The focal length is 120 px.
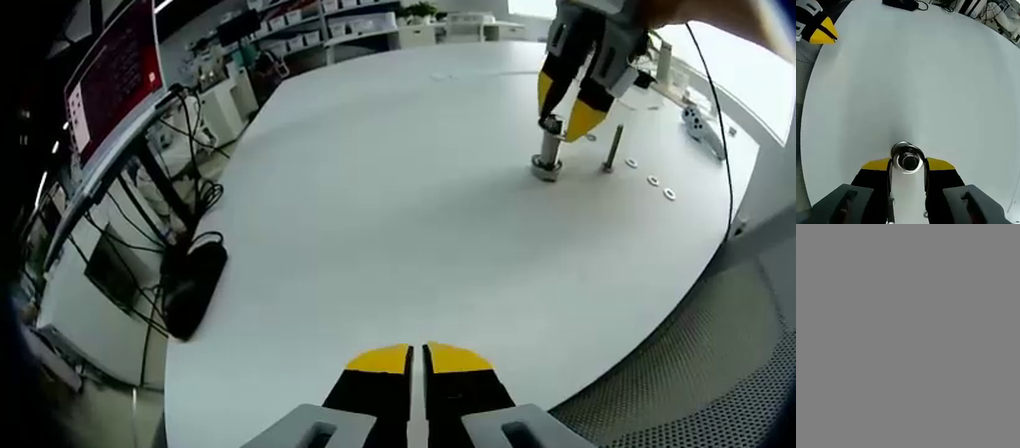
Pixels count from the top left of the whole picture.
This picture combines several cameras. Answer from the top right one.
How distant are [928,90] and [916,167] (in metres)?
0.132

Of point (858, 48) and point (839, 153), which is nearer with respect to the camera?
point (839, 153)

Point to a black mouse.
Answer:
(902, 0)

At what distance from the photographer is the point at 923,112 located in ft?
0.634

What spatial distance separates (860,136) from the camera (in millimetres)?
170

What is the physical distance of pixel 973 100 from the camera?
216 mm

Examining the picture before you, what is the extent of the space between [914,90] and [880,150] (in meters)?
0.112

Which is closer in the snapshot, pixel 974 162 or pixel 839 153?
pixel 839 153

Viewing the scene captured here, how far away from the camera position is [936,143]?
0.615 feet

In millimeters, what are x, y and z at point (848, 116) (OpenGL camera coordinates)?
(-95, -7, -172)

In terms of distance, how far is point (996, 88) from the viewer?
239 mm

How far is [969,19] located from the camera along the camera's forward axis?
29.1 centimetres

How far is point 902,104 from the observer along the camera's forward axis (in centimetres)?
19.0

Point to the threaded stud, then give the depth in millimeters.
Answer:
[909, 164], 115 millimeters

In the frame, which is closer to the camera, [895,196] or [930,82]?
[895,196]

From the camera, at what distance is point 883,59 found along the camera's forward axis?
0.200m

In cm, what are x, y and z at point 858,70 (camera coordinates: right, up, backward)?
(-8.8, 7.3, -18.8)

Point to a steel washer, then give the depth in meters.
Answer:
(895,157), 0.121 meters

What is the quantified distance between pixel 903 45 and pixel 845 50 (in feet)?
0.400

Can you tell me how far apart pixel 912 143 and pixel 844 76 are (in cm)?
16.4
